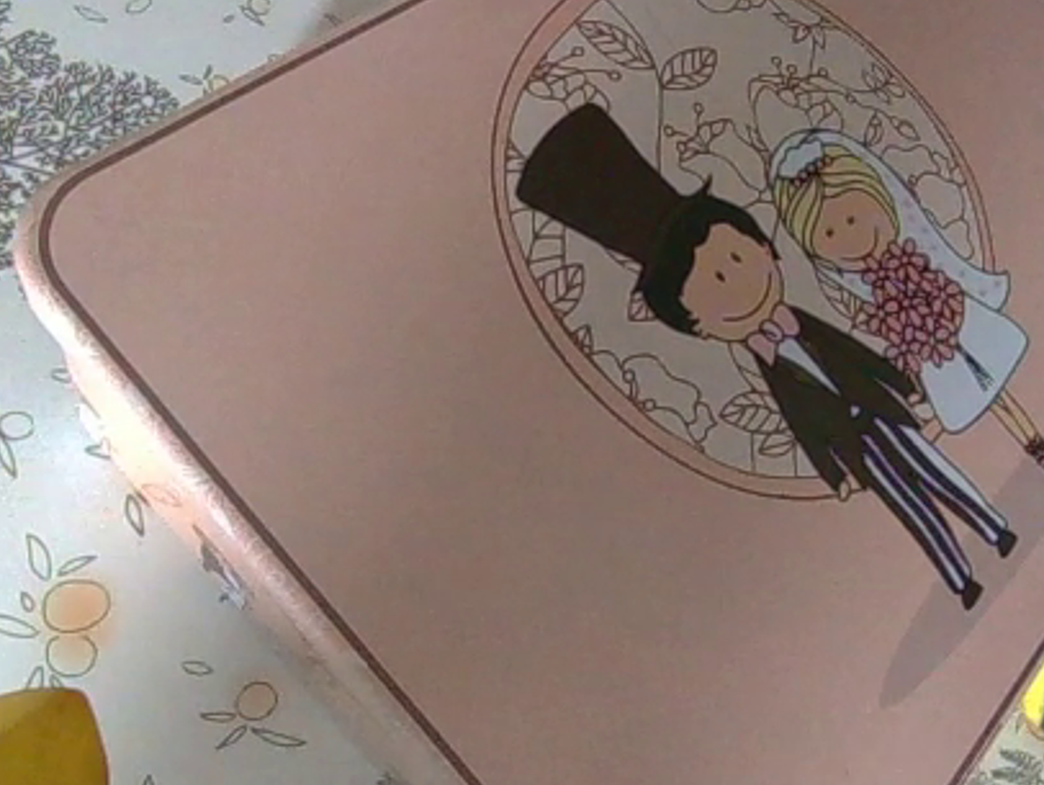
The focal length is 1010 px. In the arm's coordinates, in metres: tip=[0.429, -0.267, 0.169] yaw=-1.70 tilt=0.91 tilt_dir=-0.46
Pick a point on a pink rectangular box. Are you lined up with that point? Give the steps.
Pink rectangular box: at (667, 351)
Spot straight below the gripper: (431, 749)
Error right in the picture ≈ 0.040 m
Error up in the picture ≈ 0.069 m
Picture right, in the arm's axes = (cos(yaw), sin(yaw)) = (cos(-1.70), sin(-1.70)) = (-0.129, -0.992)
Picture up, in the arm's axes = (-sin(yaw), cos(yaw)) = (0.992, -0.129)
Move = error right × picture right + error up × picture up = 0.040 × (-0.129, -0.992) + 0.069 × (0.992, -0.129) = (0.063, -0.049) m
Goal = tip + move = (0.429, -0.267) + (0.063, -0.049) = (0.492, -0.316) m
Length of the move = √(0.063² + (-0.049)²) = 0.080 m
Lined up (within 0.02 m)? 0.080 ≥ 0.02, so no
